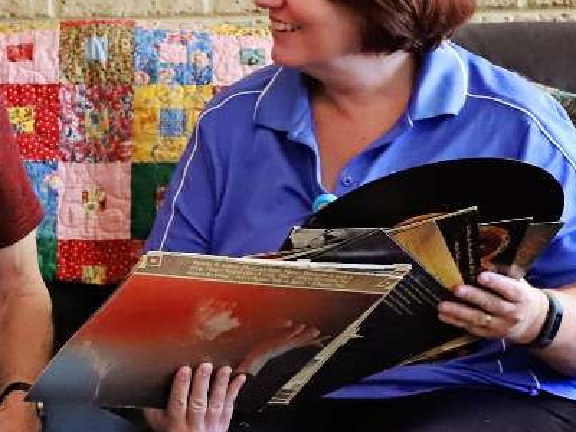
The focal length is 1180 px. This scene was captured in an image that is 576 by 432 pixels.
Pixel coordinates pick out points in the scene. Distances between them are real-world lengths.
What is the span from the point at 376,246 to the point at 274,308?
13 centimetres

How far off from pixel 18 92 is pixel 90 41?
0.52 feet

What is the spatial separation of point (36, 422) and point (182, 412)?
325 mm

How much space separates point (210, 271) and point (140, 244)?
908 mm

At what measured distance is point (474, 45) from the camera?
7.20 ft

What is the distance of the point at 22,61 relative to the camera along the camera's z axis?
2081 millimetres

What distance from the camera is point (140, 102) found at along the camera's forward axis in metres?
2.08

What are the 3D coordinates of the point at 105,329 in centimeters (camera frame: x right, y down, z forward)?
(-19, 12, 125)

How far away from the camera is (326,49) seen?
163 centimetres

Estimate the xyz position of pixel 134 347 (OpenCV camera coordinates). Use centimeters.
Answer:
(-17, 15, 130)

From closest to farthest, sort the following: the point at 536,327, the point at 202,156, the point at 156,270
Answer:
the point at 156,270 → the point at 536,327 → the point at 202,156

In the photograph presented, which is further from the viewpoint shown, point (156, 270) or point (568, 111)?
point (568, 111)

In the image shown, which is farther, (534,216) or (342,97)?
(342,97)

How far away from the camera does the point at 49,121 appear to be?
2.07 m

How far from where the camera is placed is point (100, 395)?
1371 millimetres

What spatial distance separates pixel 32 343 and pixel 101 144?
443 millimetres

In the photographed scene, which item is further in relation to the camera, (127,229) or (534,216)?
(127,229)

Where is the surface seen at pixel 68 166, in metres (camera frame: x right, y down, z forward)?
(-0.39, -0.09, 2.06)

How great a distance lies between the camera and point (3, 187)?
5.89 ft

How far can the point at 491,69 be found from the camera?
1.73m

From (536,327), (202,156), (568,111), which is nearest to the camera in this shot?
(536,327)

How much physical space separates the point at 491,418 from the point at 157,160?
0.79 m

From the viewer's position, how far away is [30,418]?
1.65 m
